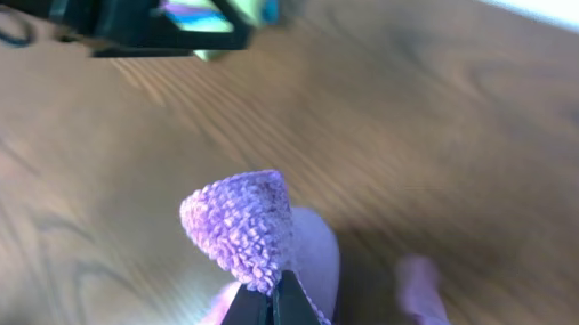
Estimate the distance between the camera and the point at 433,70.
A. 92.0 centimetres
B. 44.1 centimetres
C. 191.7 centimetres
B
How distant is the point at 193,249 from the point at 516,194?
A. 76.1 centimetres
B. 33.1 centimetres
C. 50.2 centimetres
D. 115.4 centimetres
B
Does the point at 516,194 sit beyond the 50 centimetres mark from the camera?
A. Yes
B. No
B
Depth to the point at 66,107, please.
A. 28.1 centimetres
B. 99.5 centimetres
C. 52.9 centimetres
C
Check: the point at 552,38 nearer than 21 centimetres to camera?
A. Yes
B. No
B
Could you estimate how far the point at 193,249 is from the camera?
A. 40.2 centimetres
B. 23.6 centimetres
A
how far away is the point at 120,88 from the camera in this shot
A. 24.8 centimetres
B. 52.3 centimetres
B
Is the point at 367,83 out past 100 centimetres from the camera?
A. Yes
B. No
B
